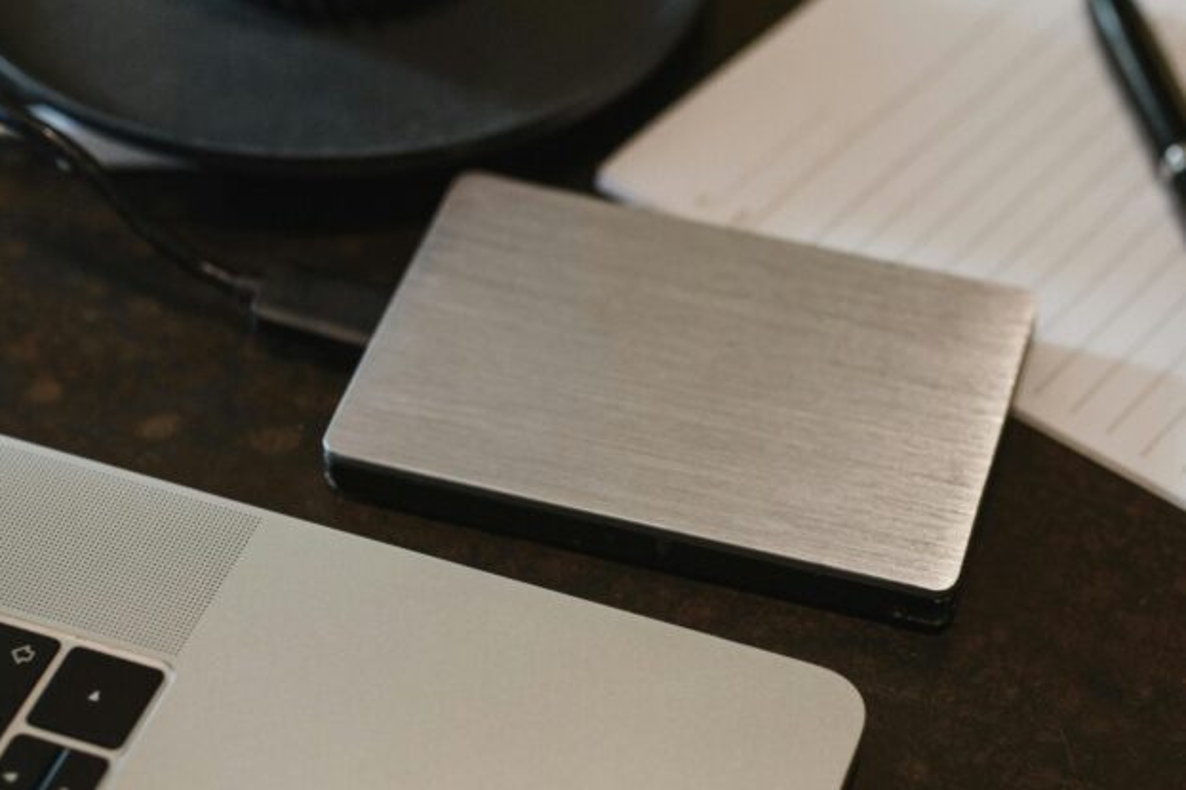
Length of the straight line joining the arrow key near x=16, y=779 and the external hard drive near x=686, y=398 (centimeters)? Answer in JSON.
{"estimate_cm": 12.7}

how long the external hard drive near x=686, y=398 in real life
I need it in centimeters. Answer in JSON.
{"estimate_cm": 10.6}

